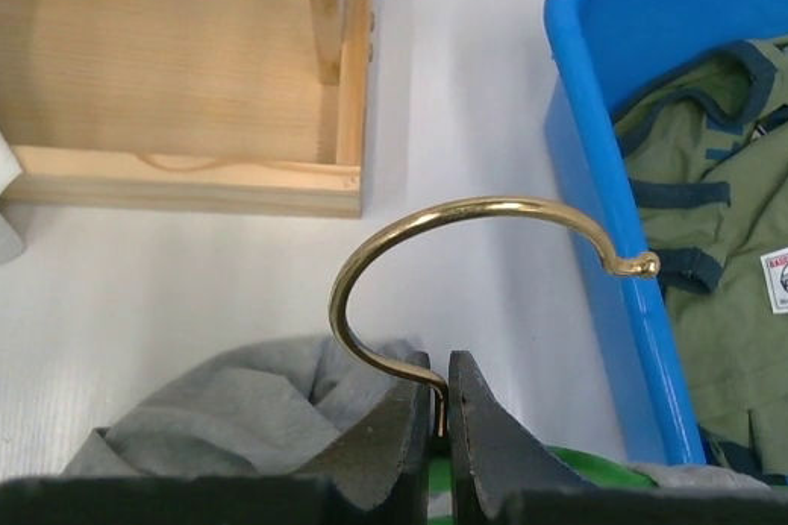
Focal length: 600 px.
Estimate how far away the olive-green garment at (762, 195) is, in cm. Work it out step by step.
Actual span ≈ 27.8 cm
Opposite edges: (762, 41), (762, 465)
Span in pixels = 465 - 41 = 424 px
Depth = focal length * actual span / span in pixels = 600 * 27.8 / 424 = 39.3 cm
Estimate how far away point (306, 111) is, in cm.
40.2
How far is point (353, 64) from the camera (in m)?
0.363
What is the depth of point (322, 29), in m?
0.350
